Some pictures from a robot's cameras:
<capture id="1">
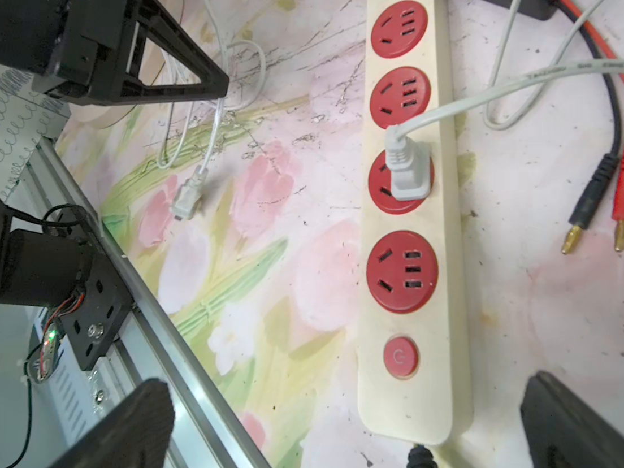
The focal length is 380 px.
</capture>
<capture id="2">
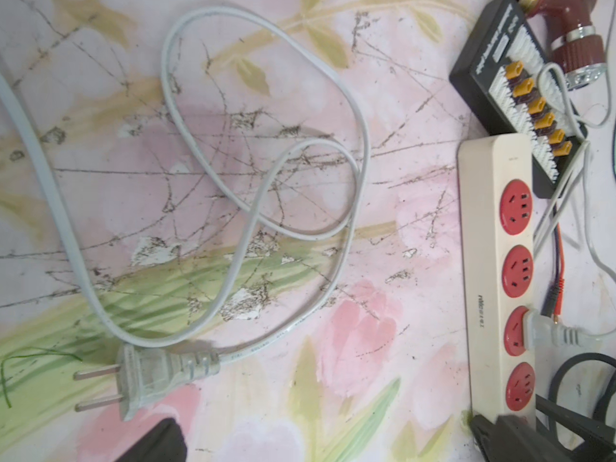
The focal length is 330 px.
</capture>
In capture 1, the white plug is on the right.
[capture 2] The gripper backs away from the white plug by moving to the right.
